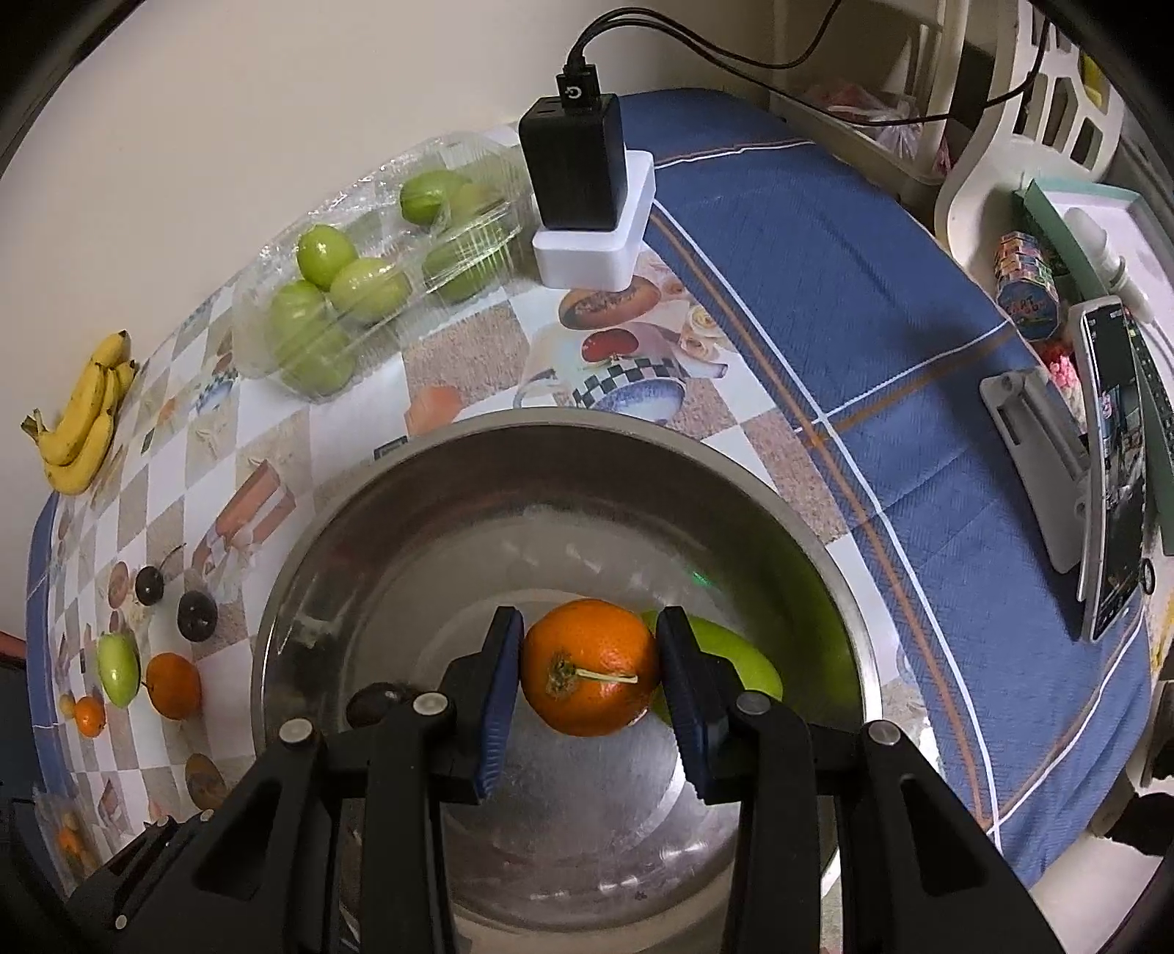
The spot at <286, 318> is 3.6 cm above the table.
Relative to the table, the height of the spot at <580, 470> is 1.6 cm.
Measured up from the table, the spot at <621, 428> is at 3.1 cm.
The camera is 16.7 cm above the table.
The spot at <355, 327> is 3.3 cm above the table.
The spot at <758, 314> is 0.0 cm above the table.
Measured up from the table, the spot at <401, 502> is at 2.0 cm.
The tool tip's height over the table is 3.4 cm.
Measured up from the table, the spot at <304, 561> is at 3.0 cm.
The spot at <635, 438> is 3.0 cm above the table.
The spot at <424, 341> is 0.0 cm above the table.
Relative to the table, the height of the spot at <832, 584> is 3.2 cm.
